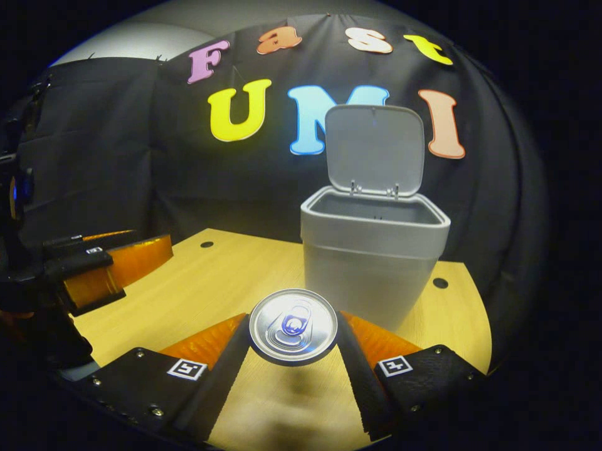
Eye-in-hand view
spatial distance the wooden desk @ (222, 275) to the spot at pixel (123, 225):
79.9 centimeters
sensor-to-grey garbage bin @ (374, 250) distance:
21.5 centimeters
the pop can @ (293, 326) ↔ the spot at pixel (422, 162) distance:
37.3 centimeters
camera-nearest of the pop can @ (293, 326) and the spot at pixel (297, 167):
the pop can @ (293, 326)
estimated 3D distance, the spot at pixel (258, 336) to the grey garbage bin @ (374, 250):
15.9 centimeters
depth at the wooden desk @ (222, 275):
50.9 centimeters
range delta the spot at pixel (123, 225) minus the spot at pixel (424, 324):
43.5 centimeters
